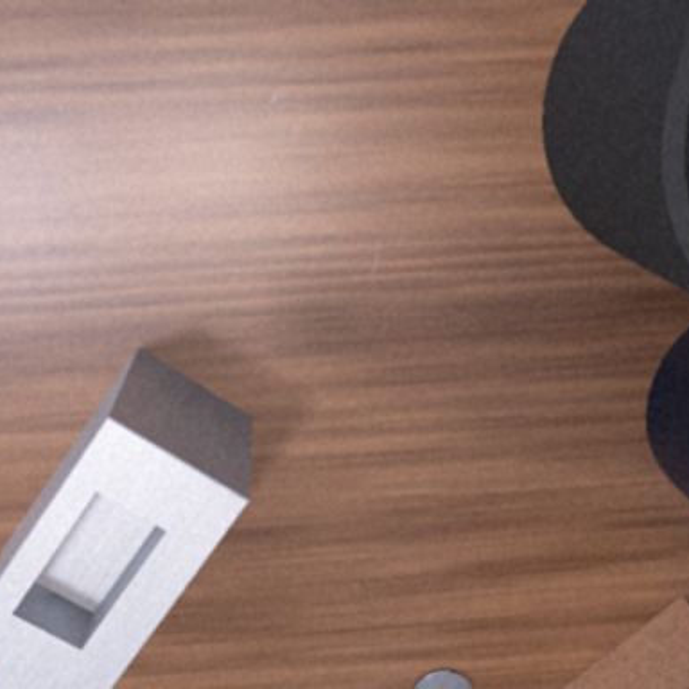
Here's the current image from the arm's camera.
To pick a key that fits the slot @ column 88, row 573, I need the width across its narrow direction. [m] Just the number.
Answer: 0.019
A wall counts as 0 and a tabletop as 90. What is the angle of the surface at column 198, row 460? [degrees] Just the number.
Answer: 1
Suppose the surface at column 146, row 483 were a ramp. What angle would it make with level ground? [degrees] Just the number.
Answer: 0
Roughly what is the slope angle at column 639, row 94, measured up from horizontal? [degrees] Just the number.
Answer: 90
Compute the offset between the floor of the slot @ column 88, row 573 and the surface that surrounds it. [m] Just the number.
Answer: 0.016
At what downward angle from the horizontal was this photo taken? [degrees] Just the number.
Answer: 72
